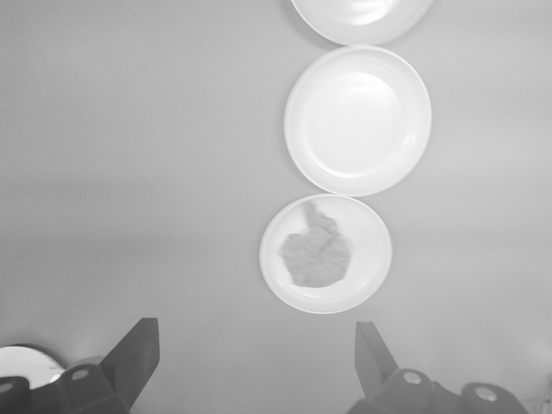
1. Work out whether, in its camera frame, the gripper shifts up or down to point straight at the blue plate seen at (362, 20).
As shown by the wrist cam, the gripper reaches the blue plate seen at (362, 20) in aim by moving up.
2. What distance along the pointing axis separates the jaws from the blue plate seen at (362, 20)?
Moving straight along its axis, the tool tip reaches the level of the blue plate seen at (362, 20) after 290 millimeters.
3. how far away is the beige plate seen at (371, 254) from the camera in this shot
Seen from the camera, the beige plate seen at (371, 254) lies at a depth of 526 millimeters.
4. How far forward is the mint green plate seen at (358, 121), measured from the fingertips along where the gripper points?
Projected onto the approach axis, the distance from the fingertips to the mint green plate seen at (358, 121) comes to 319 millimeters.
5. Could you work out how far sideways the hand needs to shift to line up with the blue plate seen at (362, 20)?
With respect to the gripper tips, the lateral displacement of the blue plate seen at (362, 20) is 118 millimeters right.
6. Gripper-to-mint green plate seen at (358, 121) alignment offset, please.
Lining up the fingers on the mint green plate seen at (358, 121) means moving them 121 millimeters right and 160 millimeters up.
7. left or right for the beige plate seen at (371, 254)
In this image, the beige plate seen at (371, 254) sits on the gripper's right.
